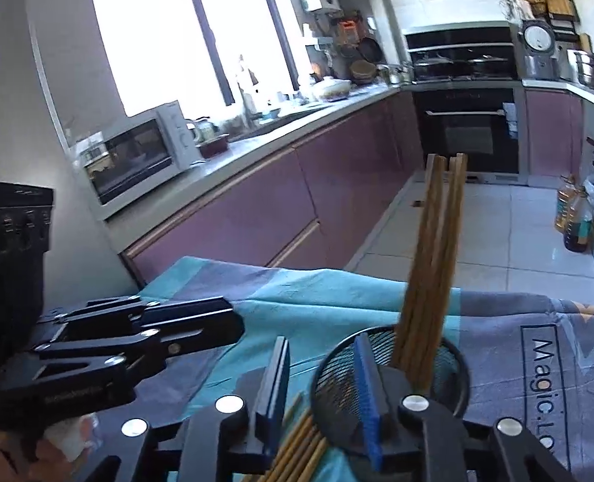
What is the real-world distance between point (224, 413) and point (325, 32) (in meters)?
2.70

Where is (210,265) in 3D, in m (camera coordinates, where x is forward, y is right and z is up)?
(0.549, -0.155, -0.041)

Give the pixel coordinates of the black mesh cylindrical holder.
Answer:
(451, 365)

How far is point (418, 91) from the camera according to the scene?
1963 mm

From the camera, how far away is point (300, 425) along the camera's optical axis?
0.769 ft

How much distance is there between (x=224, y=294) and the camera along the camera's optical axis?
1.435 ft

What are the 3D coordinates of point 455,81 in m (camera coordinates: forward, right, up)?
(1.775, 1.059, 1.134)

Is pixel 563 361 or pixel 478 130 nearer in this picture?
pixel 563 361

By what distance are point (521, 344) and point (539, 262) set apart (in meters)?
1.39

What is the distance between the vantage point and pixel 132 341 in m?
0.11

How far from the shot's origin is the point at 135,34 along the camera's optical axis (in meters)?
1.16

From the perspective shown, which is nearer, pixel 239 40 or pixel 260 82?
pixel 260 82

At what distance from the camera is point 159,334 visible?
0.412 ft

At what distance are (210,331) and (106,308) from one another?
0.294ft

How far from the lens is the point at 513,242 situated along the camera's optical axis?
55.17 inches

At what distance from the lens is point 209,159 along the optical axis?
110.8cm

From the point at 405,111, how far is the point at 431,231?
2.27m

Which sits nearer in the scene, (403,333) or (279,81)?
(403,333)
